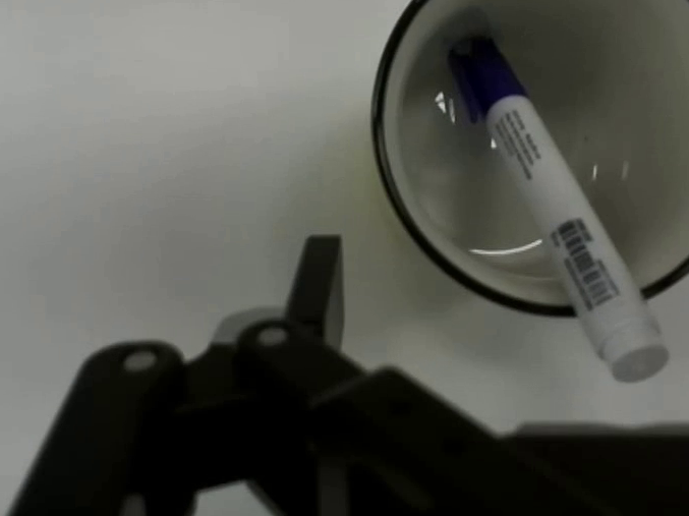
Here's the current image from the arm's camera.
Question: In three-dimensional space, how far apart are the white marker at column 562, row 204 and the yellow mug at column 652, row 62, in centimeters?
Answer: That's roughly 5.4 centimeters.

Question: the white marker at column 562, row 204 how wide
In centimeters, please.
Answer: 1.4 centimeters

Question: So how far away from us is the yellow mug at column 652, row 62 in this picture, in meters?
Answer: 0.208 meters, roughly.

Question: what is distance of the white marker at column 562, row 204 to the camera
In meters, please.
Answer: Maybe 0.184 meters.

